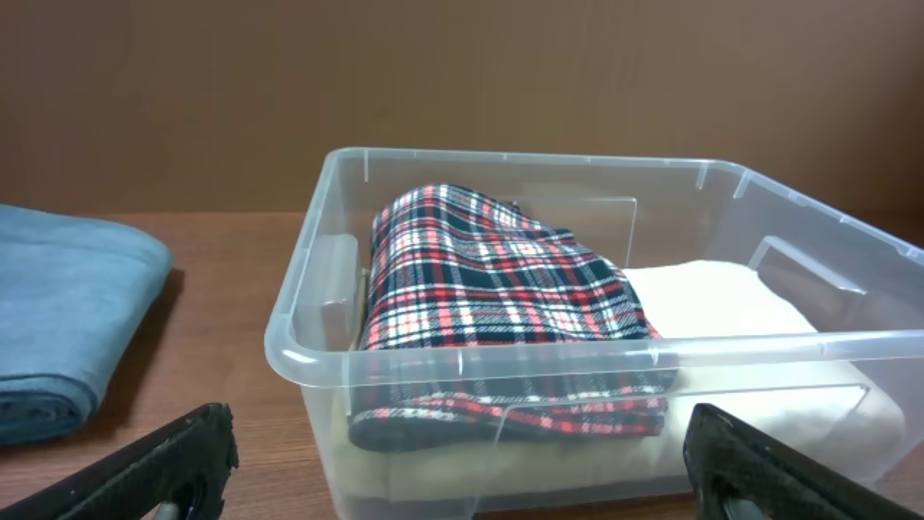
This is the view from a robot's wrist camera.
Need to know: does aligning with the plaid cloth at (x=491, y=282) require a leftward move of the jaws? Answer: No.
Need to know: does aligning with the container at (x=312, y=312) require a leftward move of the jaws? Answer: Yes.
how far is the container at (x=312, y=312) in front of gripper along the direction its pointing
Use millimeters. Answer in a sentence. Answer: To be level with the container at (x=312, y=312), the gripper must still advance 114mm.
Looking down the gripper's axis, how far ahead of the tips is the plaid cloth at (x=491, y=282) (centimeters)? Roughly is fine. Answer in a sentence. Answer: To be level with the plaid cloth at (x=491, y=282), the gripper must still advance 18cm.
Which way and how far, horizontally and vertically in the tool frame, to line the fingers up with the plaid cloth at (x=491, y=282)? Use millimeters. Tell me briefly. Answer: Go 17mm right and 65mm down.
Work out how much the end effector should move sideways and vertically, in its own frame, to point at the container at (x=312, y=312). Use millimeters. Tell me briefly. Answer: It's 70mm left and 45mm down.
